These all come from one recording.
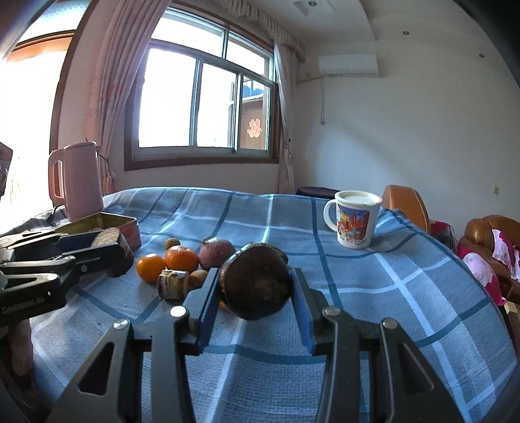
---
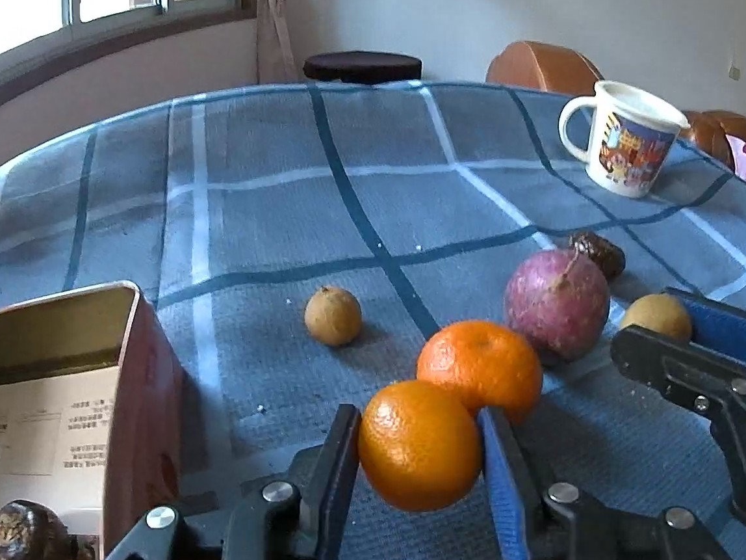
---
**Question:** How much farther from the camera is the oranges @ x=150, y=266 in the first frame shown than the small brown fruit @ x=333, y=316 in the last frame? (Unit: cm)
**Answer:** 5.4 centimeters

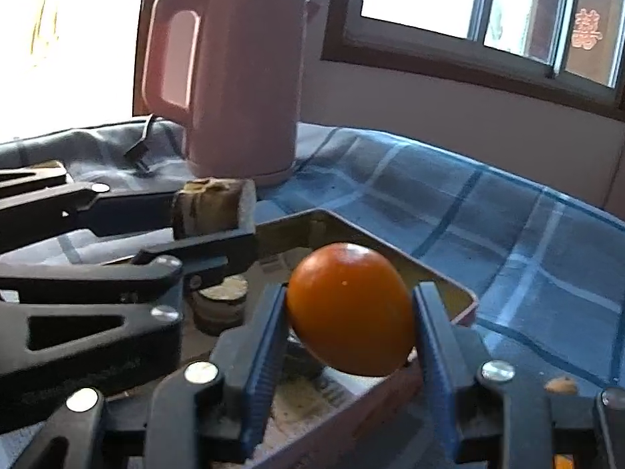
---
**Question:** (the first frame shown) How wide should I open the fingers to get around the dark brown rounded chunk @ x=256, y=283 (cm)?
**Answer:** 3.8 centimeters

